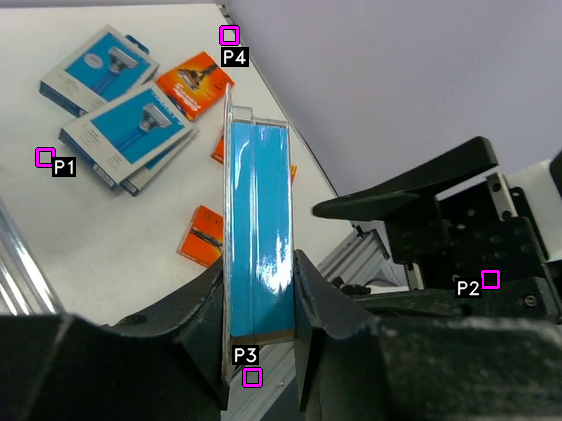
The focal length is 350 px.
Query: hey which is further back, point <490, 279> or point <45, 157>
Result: point <45, 157>
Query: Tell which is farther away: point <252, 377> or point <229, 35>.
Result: point <229, 35>
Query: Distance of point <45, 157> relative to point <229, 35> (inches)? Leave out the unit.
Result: 22.1
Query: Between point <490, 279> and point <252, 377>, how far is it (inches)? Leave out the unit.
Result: 20.6
